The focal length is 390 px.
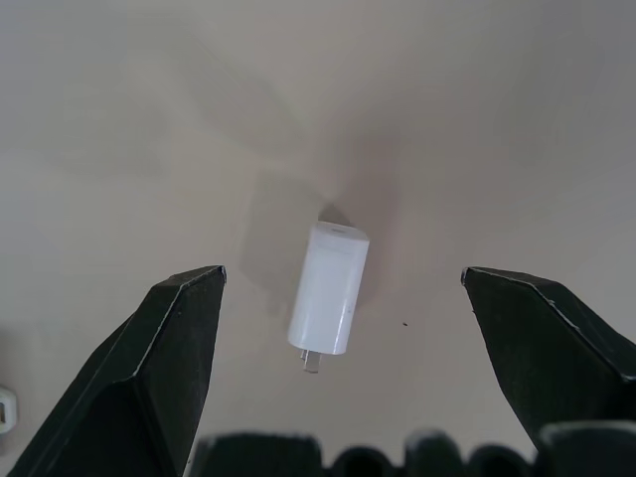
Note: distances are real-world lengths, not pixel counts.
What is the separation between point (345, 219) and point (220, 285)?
88 millimetres

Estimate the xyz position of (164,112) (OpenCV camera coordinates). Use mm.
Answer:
(-65, -55, 171)

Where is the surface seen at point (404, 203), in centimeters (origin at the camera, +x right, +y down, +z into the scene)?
(4.1, -1.6, 17.5)

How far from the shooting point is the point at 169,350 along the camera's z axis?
6.7 centimetres

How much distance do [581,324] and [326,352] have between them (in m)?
0.104

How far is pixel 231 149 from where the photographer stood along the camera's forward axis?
175mm

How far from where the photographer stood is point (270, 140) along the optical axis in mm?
175

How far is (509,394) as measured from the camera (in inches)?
3.27

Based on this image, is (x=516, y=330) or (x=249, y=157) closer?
(x=516, y=330)

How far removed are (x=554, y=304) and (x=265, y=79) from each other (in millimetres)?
144

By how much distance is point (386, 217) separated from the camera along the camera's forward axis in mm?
176

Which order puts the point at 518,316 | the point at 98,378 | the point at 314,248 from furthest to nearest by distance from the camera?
the point at 314,248 → the point at 518,316 → the point at 98,378

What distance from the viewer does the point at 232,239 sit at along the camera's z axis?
0.597 feet

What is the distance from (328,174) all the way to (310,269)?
47mm

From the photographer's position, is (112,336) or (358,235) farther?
(358,235)

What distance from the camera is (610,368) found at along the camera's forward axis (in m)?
0.059

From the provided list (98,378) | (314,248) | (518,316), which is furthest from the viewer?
(314,248)

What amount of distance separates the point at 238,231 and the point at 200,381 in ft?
0.346

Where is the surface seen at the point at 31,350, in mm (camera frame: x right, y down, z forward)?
(-137, 54, 189)

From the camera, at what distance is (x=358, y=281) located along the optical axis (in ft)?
0.511

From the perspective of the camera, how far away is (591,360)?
0.203 ft

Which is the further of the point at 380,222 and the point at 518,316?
the point at 380,222
